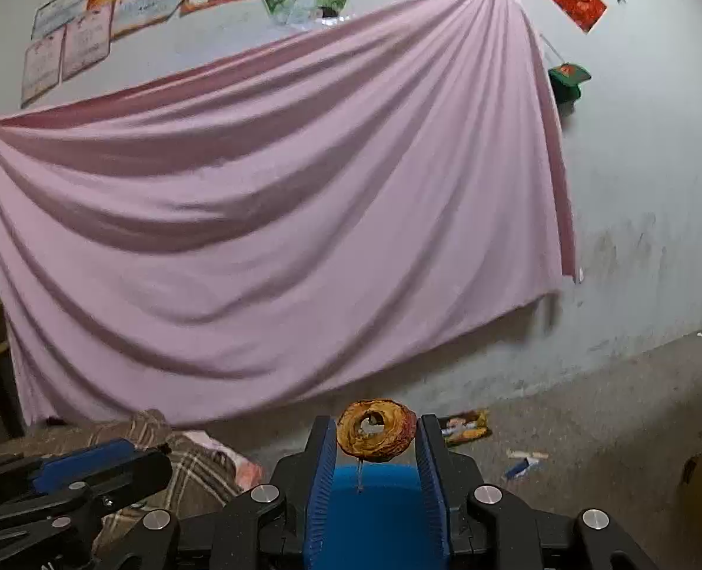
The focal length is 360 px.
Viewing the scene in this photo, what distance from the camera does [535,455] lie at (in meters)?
0.832

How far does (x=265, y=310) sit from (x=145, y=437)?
634 millimetres

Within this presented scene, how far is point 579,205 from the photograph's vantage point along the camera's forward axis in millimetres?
1049

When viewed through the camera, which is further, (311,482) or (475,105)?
(475,105)

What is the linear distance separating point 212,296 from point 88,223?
0.440 m

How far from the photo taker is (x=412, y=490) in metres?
0.293

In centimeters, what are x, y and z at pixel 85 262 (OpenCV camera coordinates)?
(-74.2, -9.0, 81.4)

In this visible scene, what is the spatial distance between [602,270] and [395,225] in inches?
32.55

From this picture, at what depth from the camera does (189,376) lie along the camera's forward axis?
0.878 meters

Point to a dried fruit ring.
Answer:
(377, 429)

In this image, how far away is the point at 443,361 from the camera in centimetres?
108.2

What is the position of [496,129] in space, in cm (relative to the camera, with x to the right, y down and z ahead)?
(40.6, -45.7, 91.1)

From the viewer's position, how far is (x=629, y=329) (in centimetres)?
116.3

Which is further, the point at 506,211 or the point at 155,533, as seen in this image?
the point at 506,211

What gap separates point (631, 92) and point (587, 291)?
2.956 feet

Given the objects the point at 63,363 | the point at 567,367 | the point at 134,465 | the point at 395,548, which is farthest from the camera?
the point at 567,367

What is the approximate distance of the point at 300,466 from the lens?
3.51 inches

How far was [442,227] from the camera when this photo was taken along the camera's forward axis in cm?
93.6
